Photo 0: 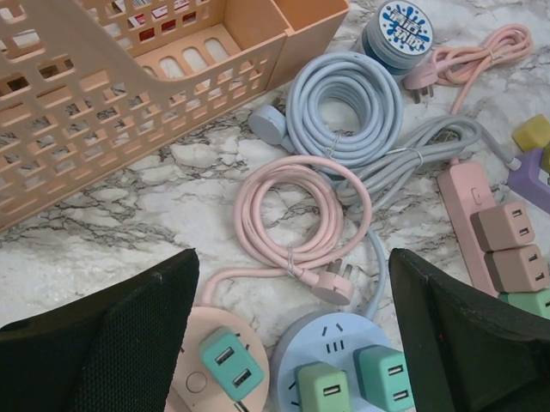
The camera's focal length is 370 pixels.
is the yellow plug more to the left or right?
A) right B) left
A)

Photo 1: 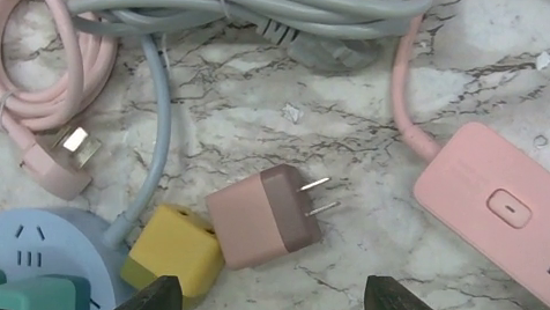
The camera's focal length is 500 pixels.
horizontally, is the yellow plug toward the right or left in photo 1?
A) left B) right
A)

